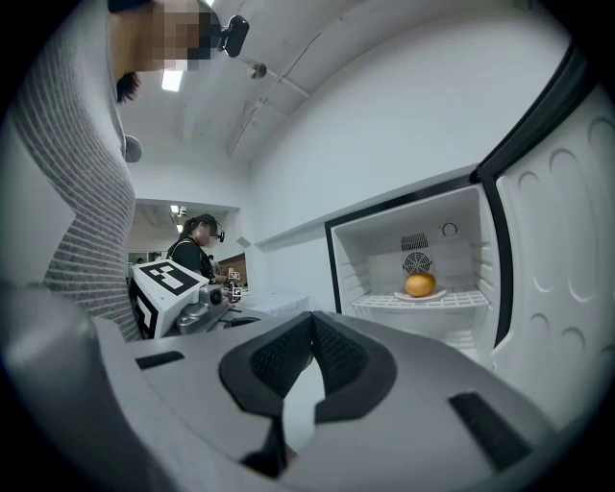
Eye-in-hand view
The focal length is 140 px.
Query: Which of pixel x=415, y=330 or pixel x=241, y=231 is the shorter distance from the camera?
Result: pixel x=415, y=330
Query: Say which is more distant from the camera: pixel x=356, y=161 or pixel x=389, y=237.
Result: pixel x=356, y=161
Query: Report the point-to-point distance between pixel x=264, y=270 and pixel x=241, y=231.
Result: 74.3cm
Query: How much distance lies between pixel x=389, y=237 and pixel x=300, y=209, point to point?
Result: 111.0cm
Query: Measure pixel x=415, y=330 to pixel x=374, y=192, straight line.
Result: 84.8cm
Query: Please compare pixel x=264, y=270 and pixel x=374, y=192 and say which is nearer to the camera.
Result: pixel x=374, y=192
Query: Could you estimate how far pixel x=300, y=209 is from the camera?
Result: 148.3cm
